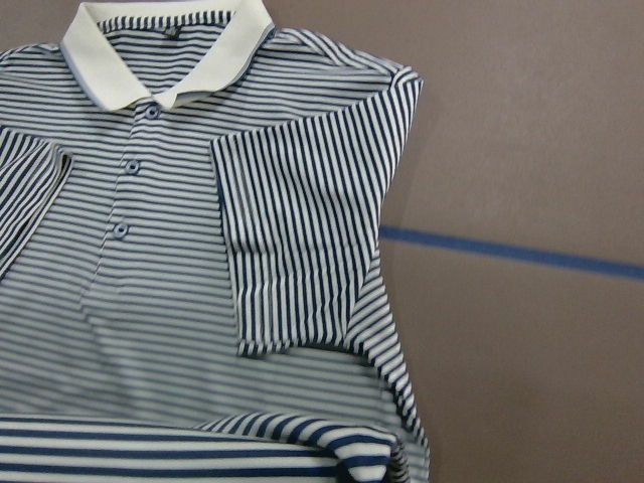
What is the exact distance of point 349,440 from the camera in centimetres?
17.2

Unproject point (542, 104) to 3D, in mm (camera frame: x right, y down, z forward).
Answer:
(165, -102, 349)

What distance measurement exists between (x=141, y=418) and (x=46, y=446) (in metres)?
0.123

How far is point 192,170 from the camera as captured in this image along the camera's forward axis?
14.29 inches

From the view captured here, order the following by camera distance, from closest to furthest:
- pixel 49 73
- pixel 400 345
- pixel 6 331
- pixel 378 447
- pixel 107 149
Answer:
pixel 378 447 → pixel 400 345 → pixel 6 331 → pixel 107 149 → pixel 49 73

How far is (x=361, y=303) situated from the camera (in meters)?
0.316

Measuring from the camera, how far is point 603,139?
335mm

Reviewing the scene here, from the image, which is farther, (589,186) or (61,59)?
(61,59)

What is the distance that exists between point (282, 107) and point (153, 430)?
255 mm

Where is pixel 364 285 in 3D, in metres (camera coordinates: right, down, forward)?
(0.029, 0.031, 0.320)

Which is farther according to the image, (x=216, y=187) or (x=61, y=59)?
(x=61, y=59)

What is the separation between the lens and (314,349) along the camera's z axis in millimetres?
313

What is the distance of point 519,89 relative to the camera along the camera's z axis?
0.354 meters

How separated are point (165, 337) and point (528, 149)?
293 millimetres

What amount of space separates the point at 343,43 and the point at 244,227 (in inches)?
6.88

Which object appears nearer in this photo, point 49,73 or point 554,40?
point 554,40

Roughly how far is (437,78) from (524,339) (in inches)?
8.06

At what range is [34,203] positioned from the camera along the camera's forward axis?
1.198ft

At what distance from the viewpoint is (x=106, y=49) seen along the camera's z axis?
0.396 metres

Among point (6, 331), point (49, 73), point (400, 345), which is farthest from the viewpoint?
point (49, 73)

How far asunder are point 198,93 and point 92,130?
93mm

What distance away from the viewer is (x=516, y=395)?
294mm

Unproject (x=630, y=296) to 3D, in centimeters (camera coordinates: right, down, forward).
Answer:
(20.1, 3.7, 30.3)
